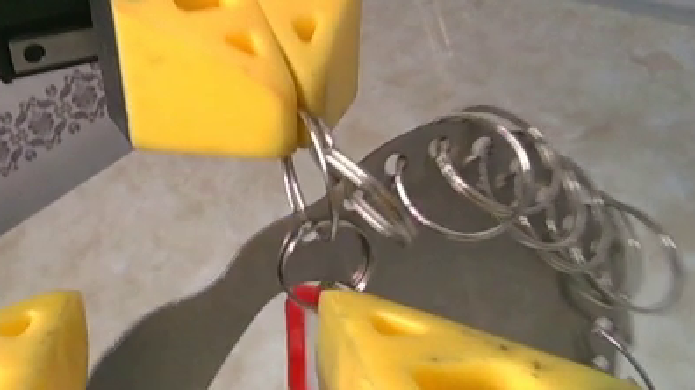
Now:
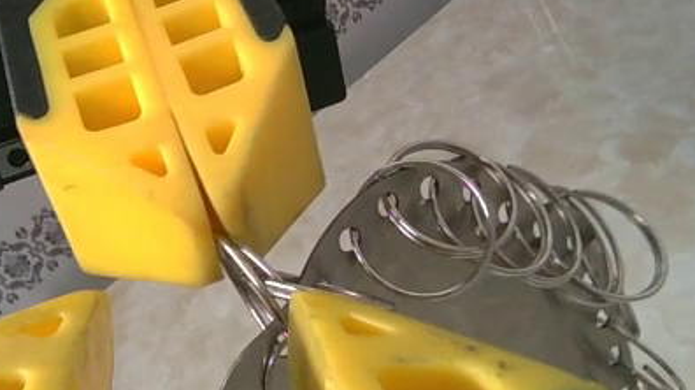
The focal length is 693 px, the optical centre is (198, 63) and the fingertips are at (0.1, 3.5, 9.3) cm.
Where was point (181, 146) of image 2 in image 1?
[270, 33]
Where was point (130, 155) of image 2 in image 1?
[224, 35]
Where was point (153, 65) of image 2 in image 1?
out of view
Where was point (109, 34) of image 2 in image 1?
out of view
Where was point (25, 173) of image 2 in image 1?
[38, 69]
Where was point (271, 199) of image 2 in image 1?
[336, 87]
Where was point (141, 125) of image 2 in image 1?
[230, 11]
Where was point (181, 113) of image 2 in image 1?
[267, 5]
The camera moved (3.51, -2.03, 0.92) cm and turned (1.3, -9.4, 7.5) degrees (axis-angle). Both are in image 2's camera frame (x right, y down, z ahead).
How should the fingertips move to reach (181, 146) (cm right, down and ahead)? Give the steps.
Match in image 1: (270, 33)
Lens distortion: small
Corrected for the turn = (270, 33) rotated by (-1.3, 9.4, -7.5) degrees = (384, 31)
Parallax in x = 384 - 181 = 203 px
Pixels from centre = 384 - 198 = 186 px
Depth = (focal length * move right - pixels from centre * move ahead) / parallax = (693 * 3.51 - 186 * 0.92) / 203 = (2432.43 - 171.12) / 203 = 2261.31 / 203 = 11.1 cm
Right of the camera = (x - centre x) * depth / focal length = (181 - 198) * 11.1 / 693 = -0.3 cm
Down from the camera = (y - centre y) * depth / focal length = (146 - 63) * 11.1 / 693 = 1.3 cm
From the fingertips = (right, down, depth) - fingertips = (-0.3, 1.3, 11.1) - (0.1, 3.5, 9.3) = (-0.4, -2.2, 1.8) cm
Is that point where the fingertips would close? no
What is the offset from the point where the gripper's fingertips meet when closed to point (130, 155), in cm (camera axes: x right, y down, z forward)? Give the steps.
Match in image 1: (224, 35)
Lens distortion: small
Corrected for the turn = (224, 35) rotated by (-1.3, 9.4, -7.5) degrees = (336, 40)
Parallax in x = 336 - 130 = 206 px
Pixels from centre = 336 - 198 = 138 px
Depth = (focal length * move right - pixels from centre * move ahead) / parallax = (693 * 3.51 - 138 * 0.92) / 206 = (2432.43 - 126.96) / 206 = 2305.47 / 206 = 11.2 cm
Right of the camera = (x - centre x) * depth / focal length = (130 - 198) * 11.2 / 693 = -1.1 cm
Down from the camera = (y - centre y) * depth / focal length = (155 - 63) * 11.2 / 693 = 1.5 cm
From the fingertips = (right, down, depth) - fingertips = (-1.1, 1.5, 11.2) - (0.1, 3.5, 9.3) = (-1.2, -2.0, 1.9) cm
Is that point where the fingertips would close? no
